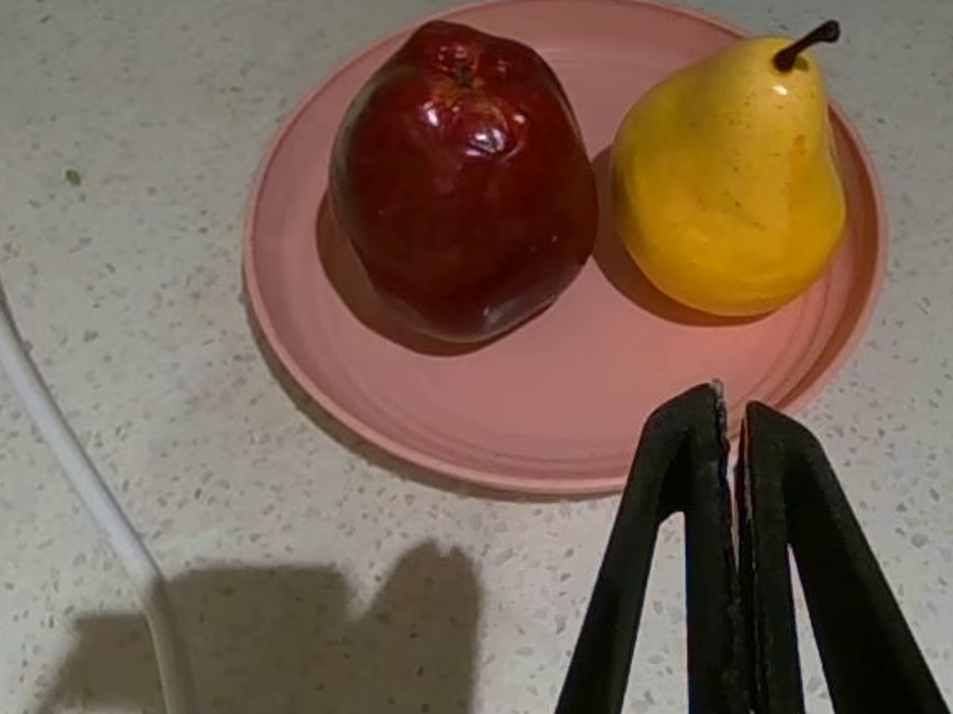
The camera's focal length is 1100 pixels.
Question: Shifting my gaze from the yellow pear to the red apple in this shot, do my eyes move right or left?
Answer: Left.

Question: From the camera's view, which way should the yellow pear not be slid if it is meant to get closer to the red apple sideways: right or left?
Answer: Right.

